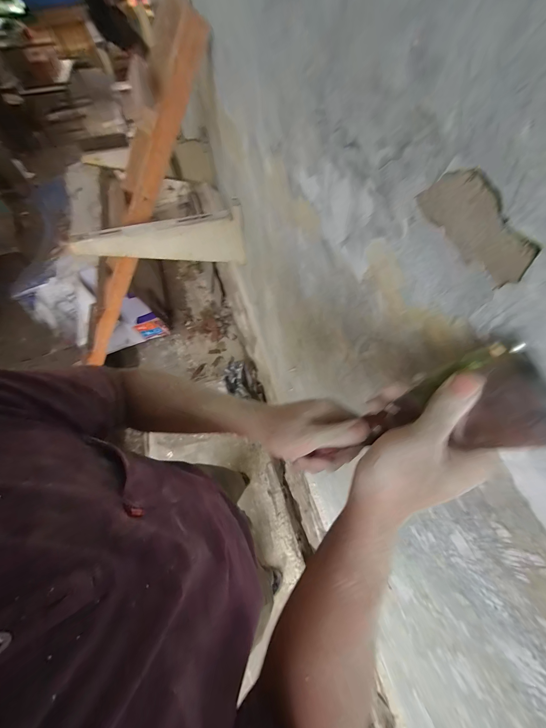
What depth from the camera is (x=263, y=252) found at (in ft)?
2.282

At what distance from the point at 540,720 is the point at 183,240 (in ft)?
3.732

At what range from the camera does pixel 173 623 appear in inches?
6.88

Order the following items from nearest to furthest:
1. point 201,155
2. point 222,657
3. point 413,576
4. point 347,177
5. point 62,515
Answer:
point 62,515 < point 222,657 < point 347,177 < point 413,576 < point 201,155

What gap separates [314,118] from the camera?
287 millimetres

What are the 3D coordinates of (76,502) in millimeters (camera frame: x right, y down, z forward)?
(-134, 95, 176)

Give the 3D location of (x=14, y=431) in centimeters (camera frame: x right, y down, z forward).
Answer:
(-18.5, 4.9, 18.5)

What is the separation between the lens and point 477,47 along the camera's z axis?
0.134m

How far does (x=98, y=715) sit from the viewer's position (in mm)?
120

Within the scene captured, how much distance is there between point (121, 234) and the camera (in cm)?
85.2

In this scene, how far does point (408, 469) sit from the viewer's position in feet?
0.534

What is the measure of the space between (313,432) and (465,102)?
234mm

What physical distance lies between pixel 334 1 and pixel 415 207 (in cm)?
20.2

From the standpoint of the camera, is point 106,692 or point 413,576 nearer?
point 106,692

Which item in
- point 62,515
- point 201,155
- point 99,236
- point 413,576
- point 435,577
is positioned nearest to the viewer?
point 62,515

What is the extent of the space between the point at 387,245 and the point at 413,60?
11.3 centimetres

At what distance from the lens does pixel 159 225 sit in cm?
85.7

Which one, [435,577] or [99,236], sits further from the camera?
[99,236]

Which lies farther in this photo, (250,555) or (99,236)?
(99,236)

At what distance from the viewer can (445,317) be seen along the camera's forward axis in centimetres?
19.7

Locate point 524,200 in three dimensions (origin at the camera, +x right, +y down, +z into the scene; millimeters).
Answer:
(128, -83, 131)

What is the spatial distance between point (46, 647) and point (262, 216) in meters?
0.683
